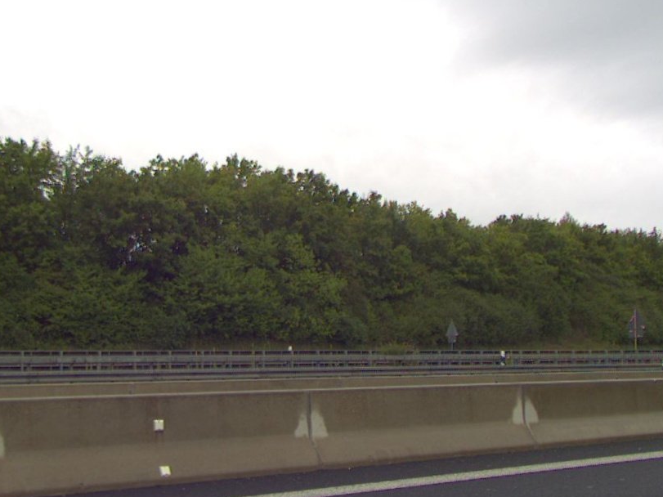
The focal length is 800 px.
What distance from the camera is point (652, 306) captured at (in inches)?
3316

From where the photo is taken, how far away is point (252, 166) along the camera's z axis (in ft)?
217

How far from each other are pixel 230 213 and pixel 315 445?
1919 inches

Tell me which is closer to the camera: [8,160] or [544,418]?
[544,418]

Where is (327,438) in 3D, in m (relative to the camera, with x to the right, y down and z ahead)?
(-0.05, 1.96, 8.65)

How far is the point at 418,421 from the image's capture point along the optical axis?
31.6 ft

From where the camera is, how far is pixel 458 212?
78736 millimetres

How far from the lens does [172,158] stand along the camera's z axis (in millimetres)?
55514

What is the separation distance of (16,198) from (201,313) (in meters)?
13.6

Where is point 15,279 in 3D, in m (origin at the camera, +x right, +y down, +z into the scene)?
(-18.41, 1.63, 44.88)

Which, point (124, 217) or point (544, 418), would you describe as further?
point (124, 217)

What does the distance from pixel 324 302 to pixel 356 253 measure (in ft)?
38.9

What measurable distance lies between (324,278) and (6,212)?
21820 mm

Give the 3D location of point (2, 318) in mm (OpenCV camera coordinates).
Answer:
(-18529, 3702, 43210)

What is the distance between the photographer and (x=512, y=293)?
227 ft

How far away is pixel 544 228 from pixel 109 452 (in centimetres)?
7594

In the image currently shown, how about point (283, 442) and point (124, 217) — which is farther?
point (124, 217)

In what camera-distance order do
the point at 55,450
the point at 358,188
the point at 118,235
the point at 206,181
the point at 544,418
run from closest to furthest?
the point at 55,450, the point at 544,418, the point at 118,235, the point at 206,181, the point at 358,188

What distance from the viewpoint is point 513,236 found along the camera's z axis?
250 feet

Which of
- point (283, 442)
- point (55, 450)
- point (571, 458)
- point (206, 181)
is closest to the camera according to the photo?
point (55, 450)

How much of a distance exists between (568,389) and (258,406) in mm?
5178

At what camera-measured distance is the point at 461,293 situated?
216 ft

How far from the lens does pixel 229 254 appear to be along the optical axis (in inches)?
2101
